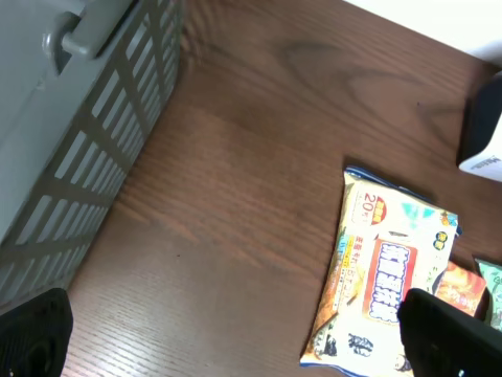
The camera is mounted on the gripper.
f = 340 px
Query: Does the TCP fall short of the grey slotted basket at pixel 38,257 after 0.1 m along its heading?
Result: No.
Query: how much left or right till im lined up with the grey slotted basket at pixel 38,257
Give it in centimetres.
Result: The lateral move that lines the hand up with the grey slotted basket at pixel 38,257 is 11.1 cm to the left.
